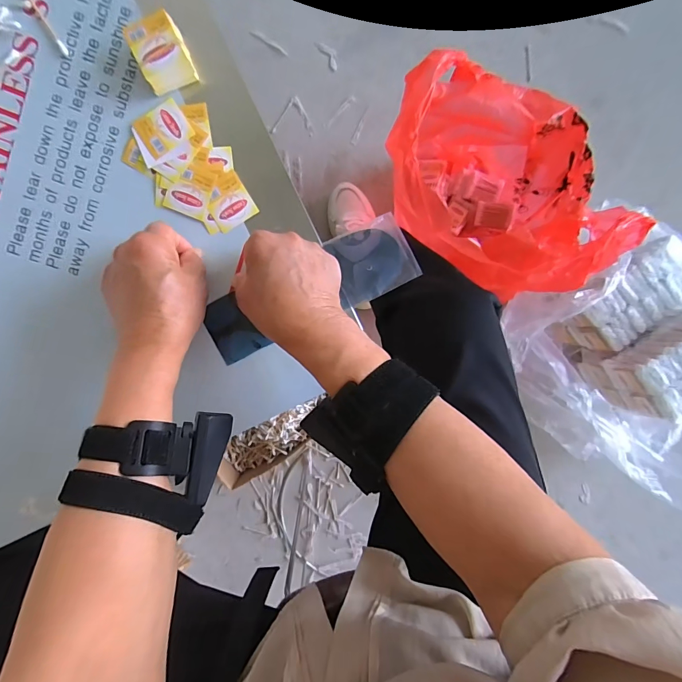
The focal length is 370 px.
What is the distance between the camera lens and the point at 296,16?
0.761 m

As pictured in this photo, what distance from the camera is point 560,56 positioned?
78.4cm

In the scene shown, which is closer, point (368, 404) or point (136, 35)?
point (368, 404)

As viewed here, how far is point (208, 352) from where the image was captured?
355 millimetres

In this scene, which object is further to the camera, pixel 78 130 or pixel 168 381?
pixel 78 130

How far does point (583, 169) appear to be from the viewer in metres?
0.598

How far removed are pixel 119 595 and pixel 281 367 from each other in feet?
0.664

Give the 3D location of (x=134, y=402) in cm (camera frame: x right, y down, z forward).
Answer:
(-14.1, 4.2, 25.4)

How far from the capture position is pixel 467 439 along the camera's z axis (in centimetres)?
23.1

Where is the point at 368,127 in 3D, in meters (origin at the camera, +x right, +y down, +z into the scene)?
(0.058, -0.447, 0.780)

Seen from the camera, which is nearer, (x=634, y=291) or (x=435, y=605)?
(x=435, y=605)

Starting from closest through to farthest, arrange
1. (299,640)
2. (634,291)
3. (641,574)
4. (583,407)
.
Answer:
(299,640), (583,407), (634,291), (641,574)

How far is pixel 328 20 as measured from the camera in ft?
2.504

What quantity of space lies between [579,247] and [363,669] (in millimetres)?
550

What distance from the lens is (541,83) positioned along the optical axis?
0.799 m

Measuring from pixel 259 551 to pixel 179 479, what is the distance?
68.9cm

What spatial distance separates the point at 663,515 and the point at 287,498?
0.807 metres

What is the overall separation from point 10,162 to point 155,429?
0.956 ft

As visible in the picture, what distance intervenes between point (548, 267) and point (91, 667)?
23.64 inches

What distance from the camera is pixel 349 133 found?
78.2 centimetres

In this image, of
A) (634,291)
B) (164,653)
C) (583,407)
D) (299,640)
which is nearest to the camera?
(164,653)

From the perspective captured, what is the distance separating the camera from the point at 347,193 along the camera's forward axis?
749 millimetres

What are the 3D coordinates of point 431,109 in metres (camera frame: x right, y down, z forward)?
(0.140, -0.356, 0.572)
